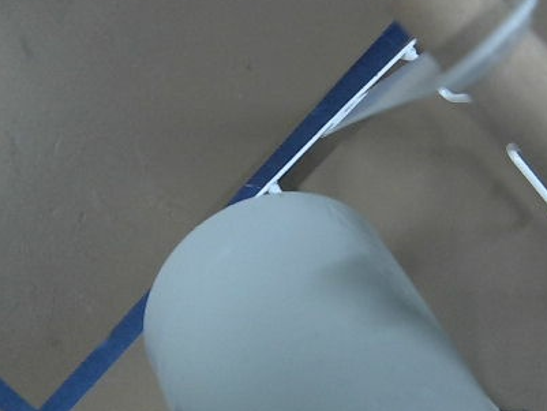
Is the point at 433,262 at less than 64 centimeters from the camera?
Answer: Yes.
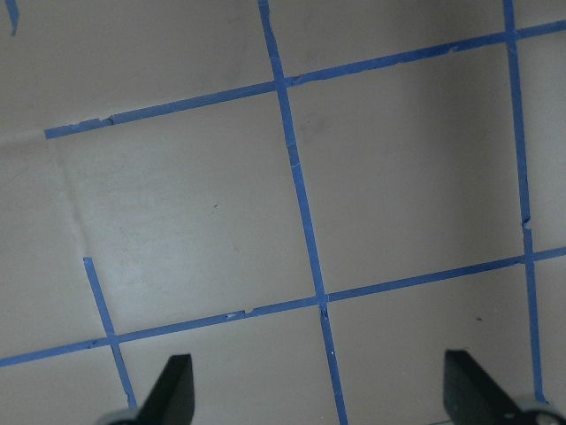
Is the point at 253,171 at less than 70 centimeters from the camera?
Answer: Yes.
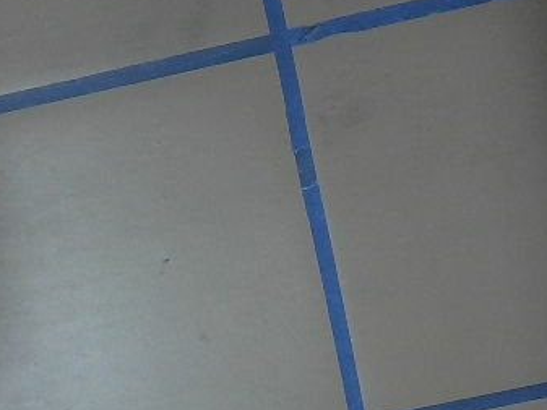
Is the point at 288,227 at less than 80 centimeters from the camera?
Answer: Yes.
